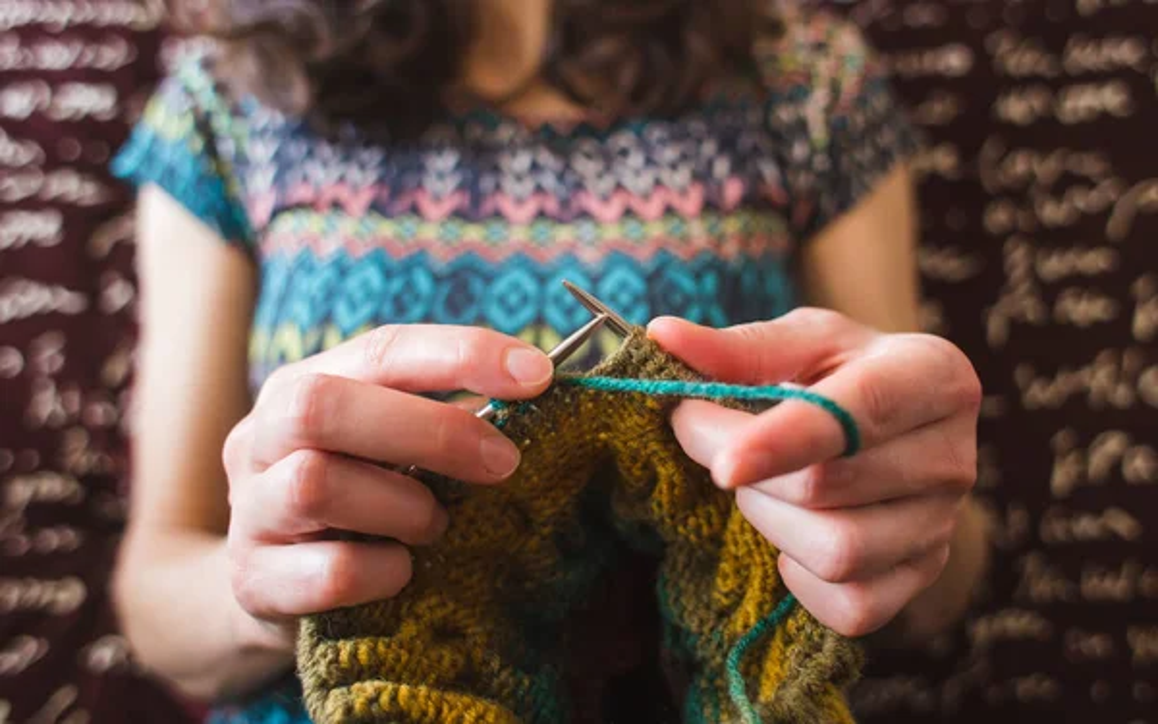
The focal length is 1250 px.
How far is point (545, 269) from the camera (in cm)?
43.8
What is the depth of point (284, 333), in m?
0.45
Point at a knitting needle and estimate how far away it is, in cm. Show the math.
Pixel: (554, 360)
Endpoints: (408, 475), (606, 315)
Size in the image = sqrt((606 - 408)**2 + (475 - 315)**2) = 255 px
Physical size ~ 6.6 cm
Distance = focal length * physical size / size in the image = 1250 * 6.6 / 255 = 32.4 cm
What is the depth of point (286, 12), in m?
0.47
